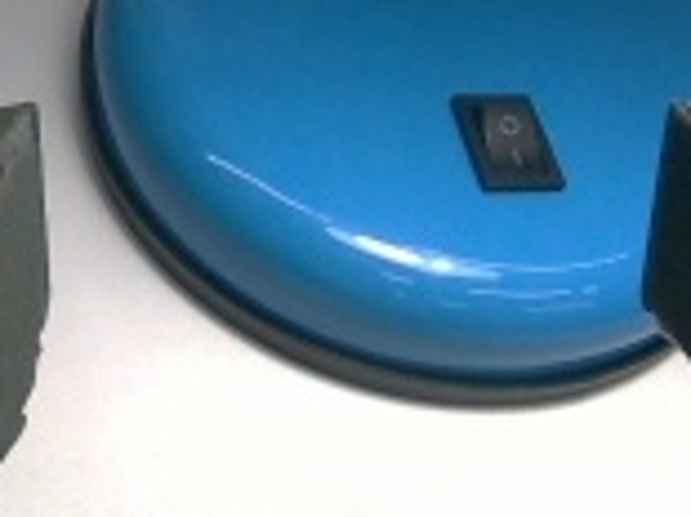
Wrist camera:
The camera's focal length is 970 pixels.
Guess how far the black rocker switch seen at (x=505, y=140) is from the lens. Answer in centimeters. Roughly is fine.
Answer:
The black rocker switch seen at (x=505, y=140) has a depth from the camera of 17 cm.
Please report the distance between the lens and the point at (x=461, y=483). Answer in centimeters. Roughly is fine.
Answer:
The picture puts the point at (x=461, y=483) at a depth of 16 cm.
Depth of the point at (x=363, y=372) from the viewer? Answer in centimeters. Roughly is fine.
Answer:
The point at (x=363, y=372) has a depth from the camera of 17 cm.
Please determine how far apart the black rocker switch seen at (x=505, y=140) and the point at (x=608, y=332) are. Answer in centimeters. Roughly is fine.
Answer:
The Euclidean distance from the black rocker switch seen at (x=505, y=140) to the point at (x=608, y=332) measures 4 cm.
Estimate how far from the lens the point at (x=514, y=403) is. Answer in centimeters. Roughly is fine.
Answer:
The picture puts the point at (x=514, y=403) at a depth of 17 cm.
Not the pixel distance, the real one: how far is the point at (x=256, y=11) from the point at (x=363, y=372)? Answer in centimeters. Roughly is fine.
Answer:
The distance of the point at (x=256, y=11) from the point at (x=363, y=372) is about 7 cm.
